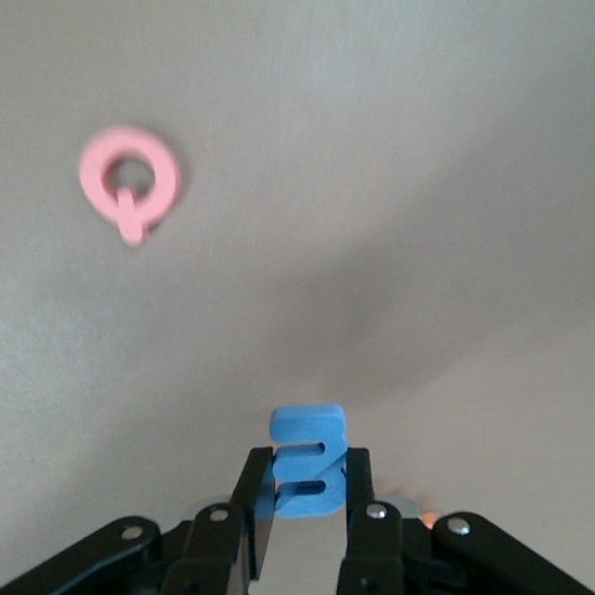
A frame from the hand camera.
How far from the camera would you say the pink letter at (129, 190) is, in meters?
0.170 meters or so.
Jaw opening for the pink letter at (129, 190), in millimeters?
Approximately 34 millimeters.
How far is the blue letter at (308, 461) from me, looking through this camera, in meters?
The depth is 0.149 meters.
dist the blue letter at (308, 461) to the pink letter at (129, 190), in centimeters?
I'd say 11.2 centimeters.
